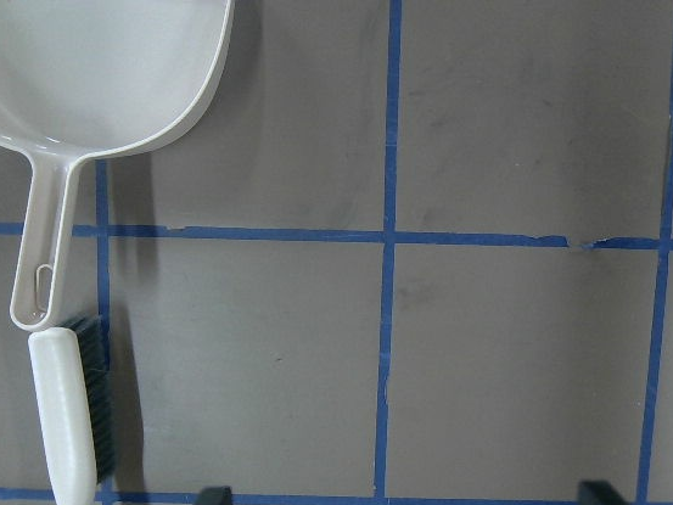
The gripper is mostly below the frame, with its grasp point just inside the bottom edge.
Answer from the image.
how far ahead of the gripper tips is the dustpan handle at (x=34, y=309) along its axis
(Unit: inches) Around 11.1 in forward.
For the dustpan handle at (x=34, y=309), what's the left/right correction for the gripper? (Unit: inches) 10.5 in to the left, more or less.
